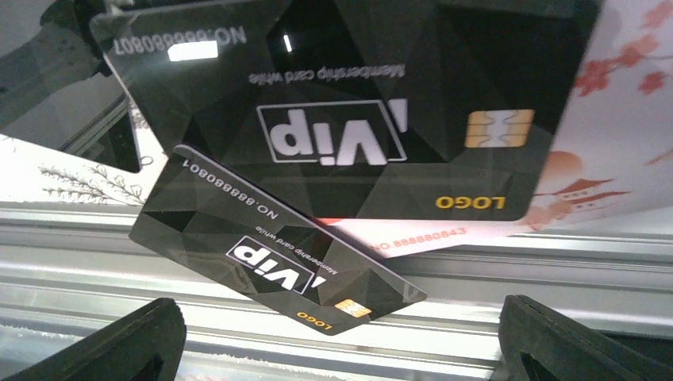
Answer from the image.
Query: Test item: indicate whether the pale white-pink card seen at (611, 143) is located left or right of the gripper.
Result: right
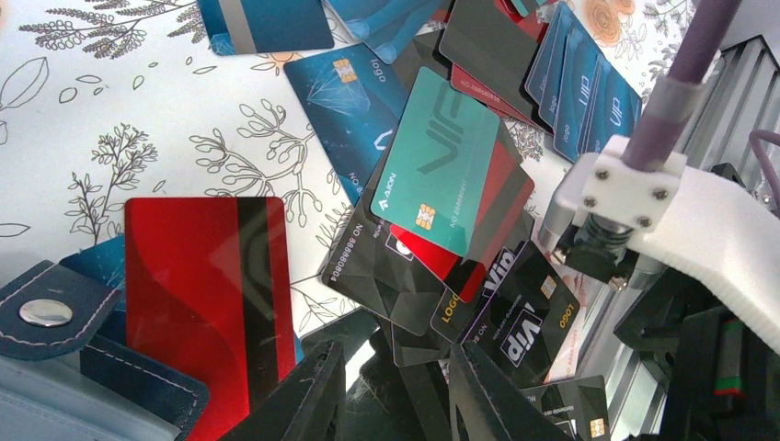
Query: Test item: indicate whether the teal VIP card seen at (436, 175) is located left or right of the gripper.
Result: right
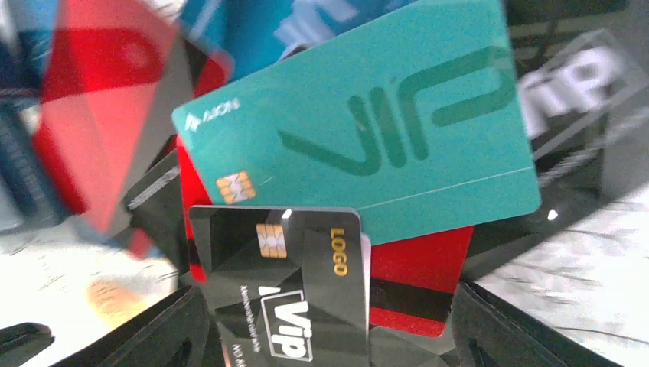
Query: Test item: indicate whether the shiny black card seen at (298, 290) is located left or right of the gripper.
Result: left
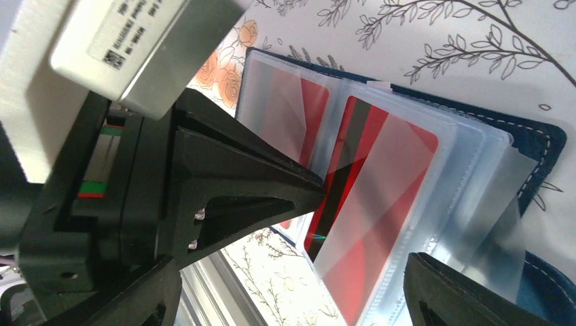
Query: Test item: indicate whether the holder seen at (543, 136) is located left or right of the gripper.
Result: right
